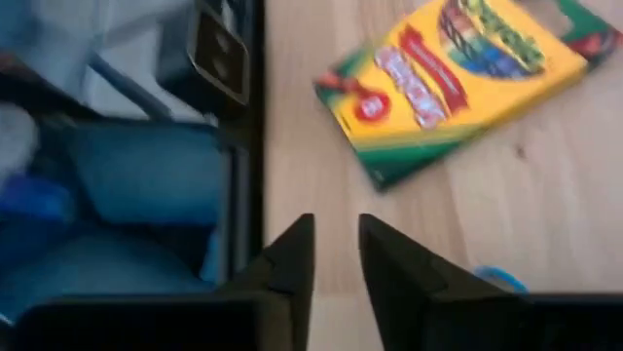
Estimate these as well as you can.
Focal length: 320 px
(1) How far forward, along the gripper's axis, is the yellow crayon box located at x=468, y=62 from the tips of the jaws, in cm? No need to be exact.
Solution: ~6 cm.
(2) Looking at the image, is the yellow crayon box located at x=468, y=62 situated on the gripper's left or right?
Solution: Right.
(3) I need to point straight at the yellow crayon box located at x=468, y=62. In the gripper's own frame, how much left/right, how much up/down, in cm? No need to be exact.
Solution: Right 6 cm; up 5 cm.
